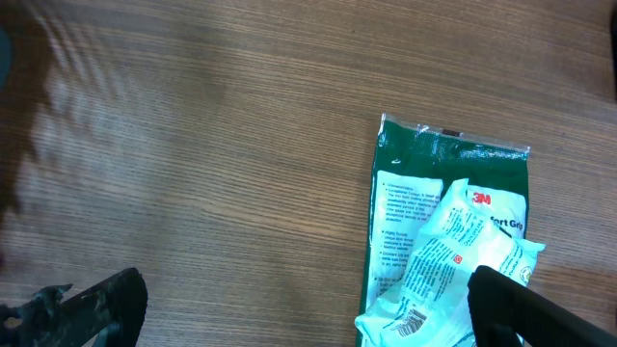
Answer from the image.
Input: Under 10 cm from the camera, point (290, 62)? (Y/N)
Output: N
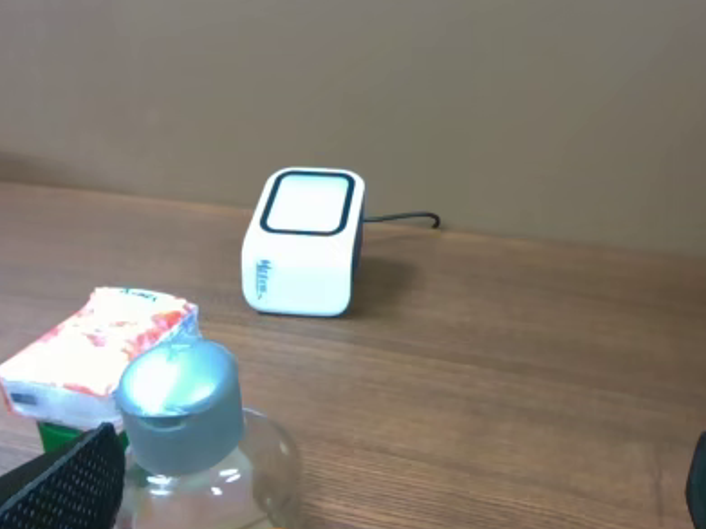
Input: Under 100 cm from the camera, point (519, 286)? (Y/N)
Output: Y
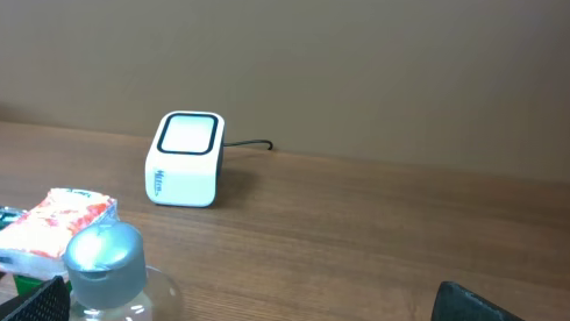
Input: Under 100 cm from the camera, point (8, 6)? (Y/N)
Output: Y
